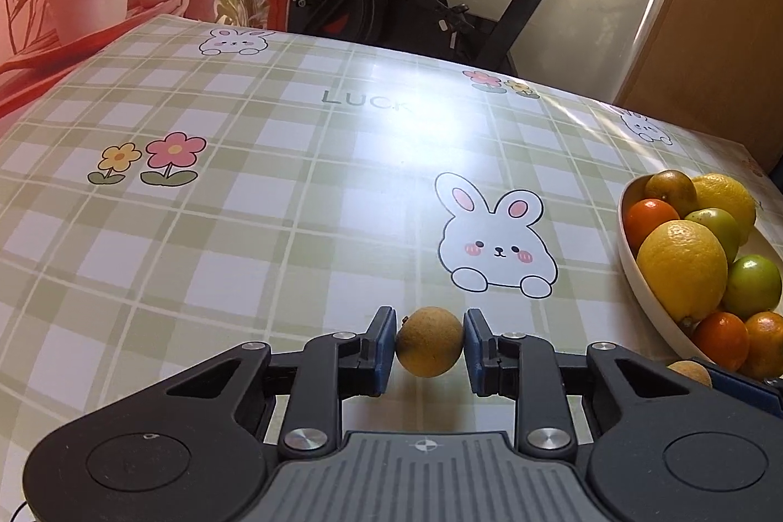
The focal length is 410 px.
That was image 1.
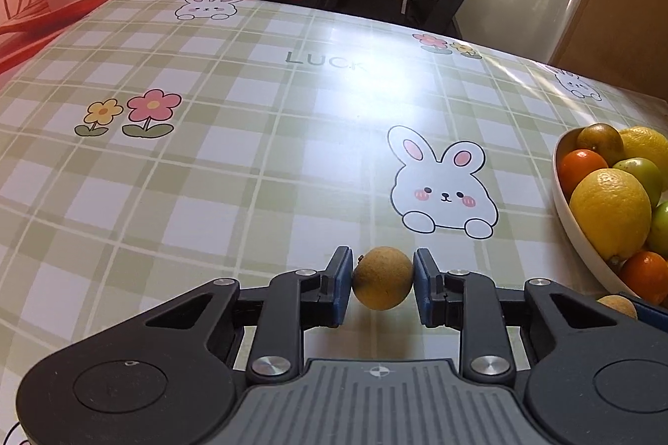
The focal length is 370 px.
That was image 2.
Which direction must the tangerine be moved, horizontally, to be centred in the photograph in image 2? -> Left
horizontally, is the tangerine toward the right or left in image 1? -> Right
